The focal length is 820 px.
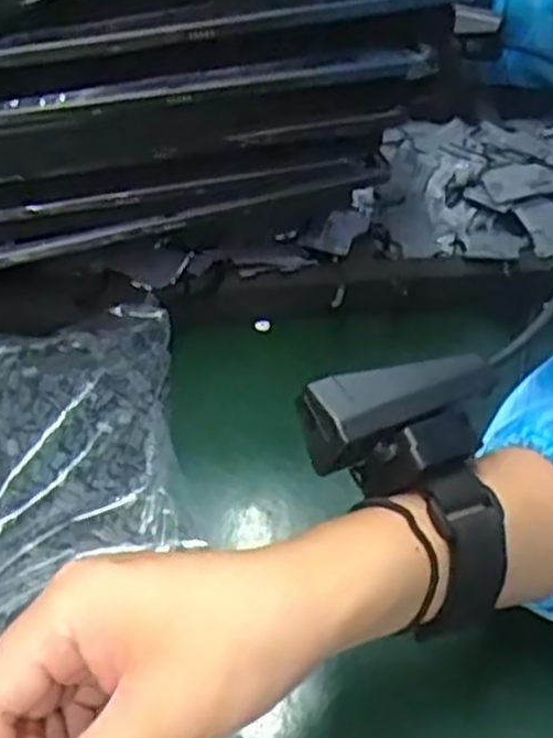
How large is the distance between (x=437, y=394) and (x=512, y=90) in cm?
42.1

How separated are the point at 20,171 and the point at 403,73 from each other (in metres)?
0.191

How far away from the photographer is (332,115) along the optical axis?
1.342ft

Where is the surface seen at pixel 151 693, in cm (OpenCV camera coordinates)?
(-3.6, 9.3, 22.9)

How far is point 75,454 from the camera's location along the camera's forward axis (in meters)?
0.422

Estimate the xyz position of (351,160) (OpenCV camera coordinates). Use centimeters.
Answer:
(4.0, -11.1, 44.5)

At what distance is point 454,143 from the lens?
0.576 meters

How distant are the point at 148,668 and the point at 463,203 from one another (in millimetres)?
398

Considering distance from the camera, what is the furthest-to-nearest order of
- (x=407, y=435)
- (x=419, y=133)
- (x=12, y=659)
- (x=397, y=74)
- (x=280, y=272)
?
1. (x=419, y=133)
2. (x=280, y=272)
3. (x=397, y=74)
4. (x=407, y=435)
5. (x=12, y=659)

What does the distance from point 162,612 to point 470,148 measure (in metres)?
0.432

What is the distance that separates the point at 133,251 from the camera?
1.633ft

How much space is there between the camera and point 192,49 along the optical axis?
0.374 m

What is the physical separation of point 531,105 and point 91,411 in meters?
0.415

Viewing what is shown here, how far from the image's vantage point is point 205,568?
0.246 meters

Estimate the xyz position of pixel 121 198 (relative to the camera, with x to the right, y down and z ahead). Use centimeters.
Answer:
(-8.2, -9.0, 43.3)

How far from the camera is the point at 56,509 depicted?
397mm

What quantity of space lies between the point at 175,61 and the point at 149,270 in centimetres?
15.1

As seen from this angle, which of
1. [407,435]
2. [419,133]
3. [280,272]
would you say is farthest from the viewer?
[419,133]

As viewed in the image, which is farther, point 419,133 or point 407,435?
point 419,133

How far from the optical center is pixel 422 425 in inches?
11.19

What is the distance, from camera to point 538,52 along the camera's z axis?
58.6 centimetres

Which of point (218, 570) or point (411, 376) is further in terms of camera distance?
point (411, 376)

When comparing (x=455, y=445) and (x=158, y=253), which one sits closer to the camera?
(x=455, y=445)
